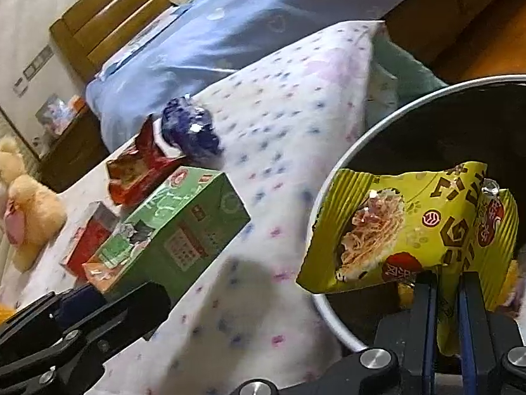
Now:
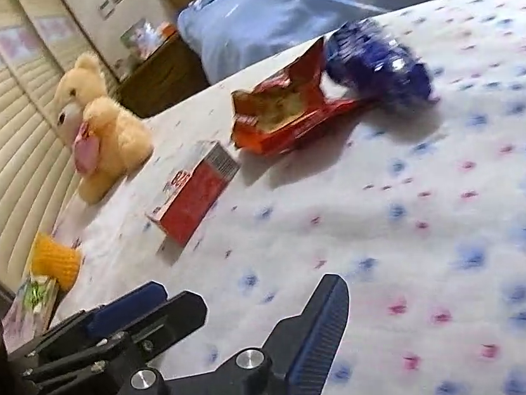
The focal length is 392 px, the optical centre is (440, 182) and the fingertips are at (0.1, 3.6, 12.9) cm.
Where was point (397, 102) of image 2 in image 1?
[196, 155]
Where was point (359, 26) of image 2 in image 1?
[178, 101]
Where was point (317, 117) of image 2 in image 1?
[153, 174]
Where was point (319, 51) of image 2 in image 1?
[150, 125]
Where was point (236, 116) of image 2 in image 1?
[110, 180]
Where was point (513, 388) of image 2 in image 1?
[221, 325]
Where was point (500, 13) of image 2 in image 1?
[286, 68]
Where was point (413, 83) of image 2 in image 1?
[201, 140]
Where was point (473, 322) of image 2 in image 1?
[211, 289]
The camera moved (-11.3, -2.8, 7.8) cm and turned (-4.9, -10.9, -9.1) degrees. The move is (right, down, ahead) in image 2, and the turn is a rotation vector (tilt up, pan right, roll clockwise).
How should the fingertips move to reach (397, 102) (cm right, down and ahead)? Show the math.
In image 1: (196, 155)
Lens distortion: too large to triangulate
Depth ~ 22.8 cm
Right of the camera = (x - centre x) * depth / focal length = (397 - 440) * 22.8 / 392 = -2.5 cm
Down from the camera = (y - centre y) * depth / focal length = (102 - 182) * 22.8 / 392 = -4.7 cm
From the fingertips = (right, down, depth) - fingertips = (-2.5, -4.7, 22.8) - (0.1, 3.6, 12.9) = (-2.6, -8.3, 9.9) cm
If I closed now, would that point be between the fingertips? no
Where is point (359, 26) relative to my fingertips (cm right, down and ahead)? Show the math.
In image 1: (178, 101)
Lens distortion: too large to triangulate
Depth ~ 26.1 cm
Right of the camera ~ -5.8 cm
Down from the camera ~ -11.1 cm
From the fingertips = (right, down, depth) - fingertips = (-5.8, -11.1, 26.1) - (0.1, 3.6, 12.9) = (-5.9, -14.7, 13.2) cm
If I closed now, would that point be between the fingertips? no
